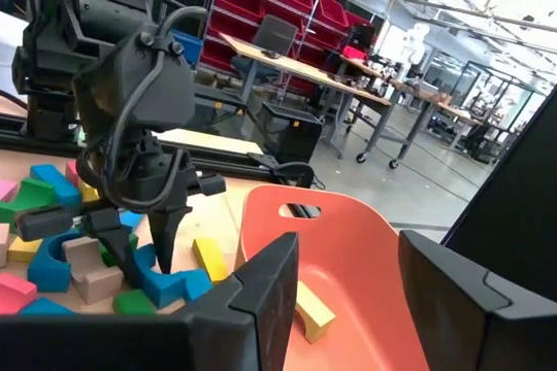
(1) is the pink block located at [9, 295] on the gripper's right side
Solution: No
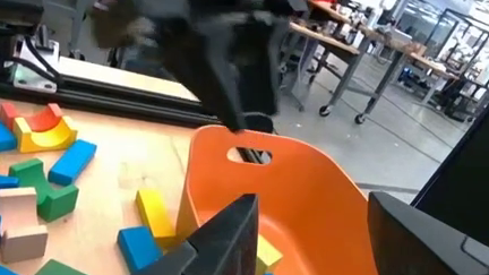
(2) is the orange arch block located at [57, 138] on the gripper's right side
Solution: No
